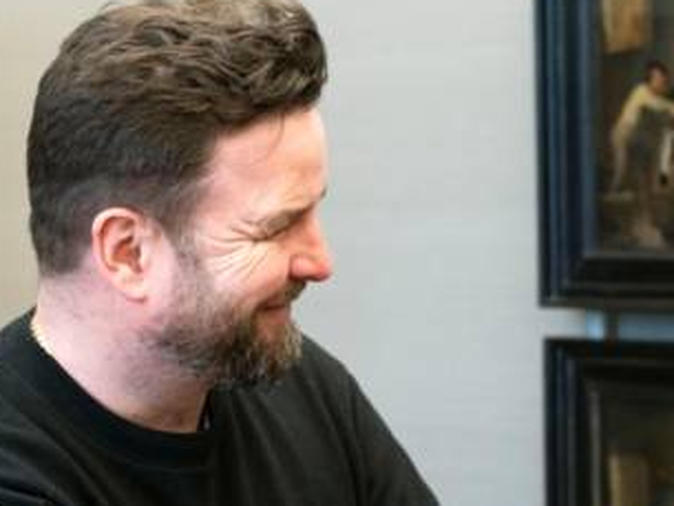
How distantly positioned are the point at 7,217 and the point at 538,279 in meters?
1.63

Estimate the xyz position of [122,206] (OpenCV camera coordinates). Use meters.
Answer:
(-0.32, -0.07, 3.09)

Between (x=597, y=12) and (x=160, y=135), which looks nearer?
(x=160, y=135)

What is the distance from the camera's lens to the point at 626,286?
17.7 feet

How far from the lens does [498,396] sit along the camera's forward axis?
6.02 metres

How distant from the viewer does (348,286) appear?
645 cm

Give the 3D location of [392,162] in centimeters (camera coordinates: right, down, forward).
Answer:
(17, -28, 633)

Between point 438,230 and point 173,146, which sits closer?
point 173,146

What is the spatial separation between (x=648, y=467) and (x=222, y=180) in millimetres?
2642

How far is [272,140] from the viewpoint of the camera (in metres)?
3.10

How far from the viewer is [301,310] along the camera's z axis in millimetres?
6591

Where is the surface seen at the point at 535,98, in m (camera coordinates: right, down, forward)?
(0.55, -0.43, 5.70)

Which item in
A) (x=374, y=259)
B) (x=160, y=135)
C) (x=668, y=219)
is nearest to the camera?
(x=160, y=135)

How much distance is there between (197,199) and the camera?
3065 millimetres

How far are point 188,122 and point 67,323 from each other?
37 centimetres

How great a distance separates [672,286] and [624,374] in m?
0.30

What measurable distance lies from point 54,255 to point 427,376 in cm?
315

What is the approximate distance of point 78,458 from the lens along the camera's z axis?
3046mm

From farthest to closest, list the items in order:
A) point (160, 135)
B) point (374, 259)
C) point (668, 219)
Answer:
point (374, 259), point (668, 219), point (160, 135)

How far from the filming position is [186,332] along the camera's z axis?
3.10m

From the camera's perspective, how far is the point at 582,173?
5510mm

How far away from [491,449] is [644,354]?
0.77 m

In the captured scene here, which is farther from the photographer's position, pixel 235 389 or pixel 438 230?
pixel 438 230
